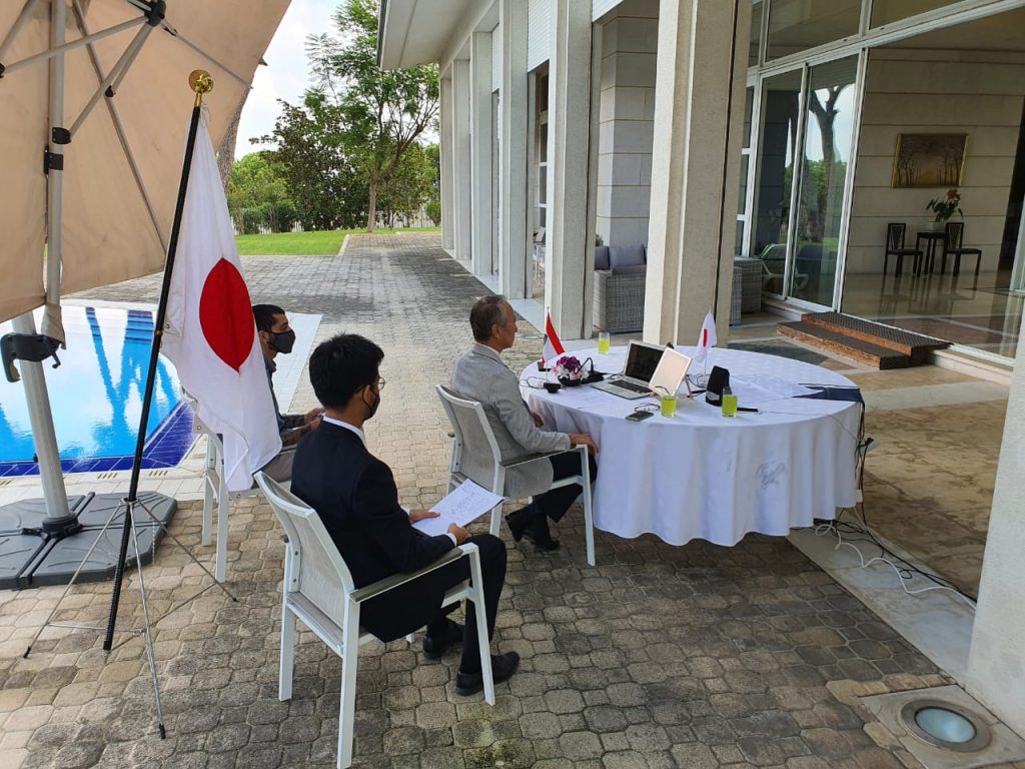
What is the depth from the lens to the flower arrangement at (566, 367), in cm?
409.0
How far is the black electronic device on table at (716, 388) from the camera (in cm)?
370.3
